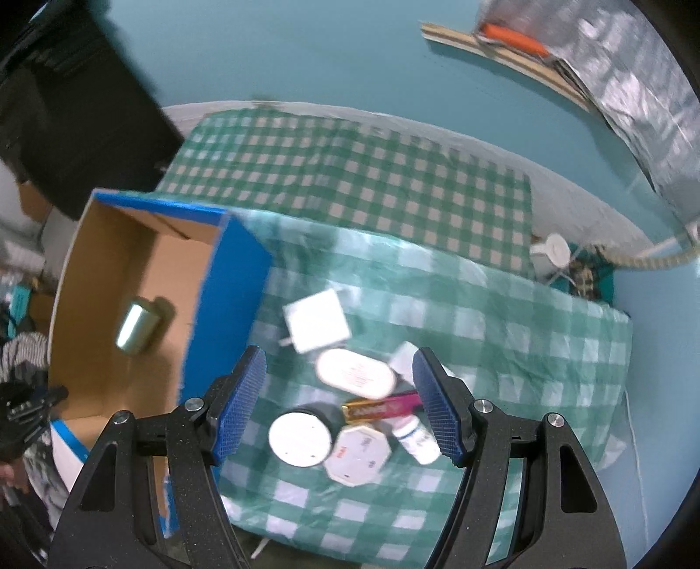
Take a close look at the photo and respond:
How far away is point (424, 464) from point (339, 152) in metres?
0.716

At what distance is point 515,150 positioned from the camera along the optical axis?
578mm

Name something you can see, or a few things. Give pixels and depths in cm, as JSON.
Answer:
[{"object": "checked cloth", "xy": [503, 315], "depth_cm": 25.3}, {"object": "round white lid", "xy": [300, 439], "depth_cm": 21.8}, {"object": "small white tube", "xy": [416, 433], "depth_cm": 21.3}, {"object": "oval case", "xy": [355, 373], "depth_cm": 23.0}, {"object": "white charger block", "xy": [316, 322], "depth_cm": 24.2}]

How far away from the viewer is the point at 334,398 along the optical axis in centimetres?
25.1

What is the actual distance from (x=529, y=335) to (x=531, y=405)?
83 millimetres

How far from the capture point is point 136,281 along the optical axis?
0.974ft

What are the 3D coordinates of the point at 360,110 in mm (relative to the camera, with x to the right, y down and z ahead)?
(63, -502, 670)

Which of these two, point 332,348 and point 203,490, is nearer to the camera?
point 203,490

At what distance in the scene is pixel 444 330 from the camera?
0.257 meters

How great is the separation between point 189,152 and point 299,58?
1.627 ft

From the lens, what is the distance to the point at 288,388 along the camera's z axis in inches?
10.11

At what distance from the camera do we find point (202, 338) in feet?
0.573

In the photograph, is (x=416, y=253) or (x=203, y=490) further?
(x=416, y=253)

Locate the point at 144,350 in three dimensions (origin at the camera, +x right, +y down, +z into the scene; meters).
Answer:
(-0.251, 0.087, 0.275)

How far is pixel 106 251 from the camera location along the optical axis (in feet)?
0.824

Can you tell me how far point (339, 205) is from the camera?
65.4cm

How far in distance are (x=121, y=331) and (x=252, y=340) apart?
0.551 feet

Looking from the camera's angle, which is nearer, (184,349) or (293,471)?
(293,471)
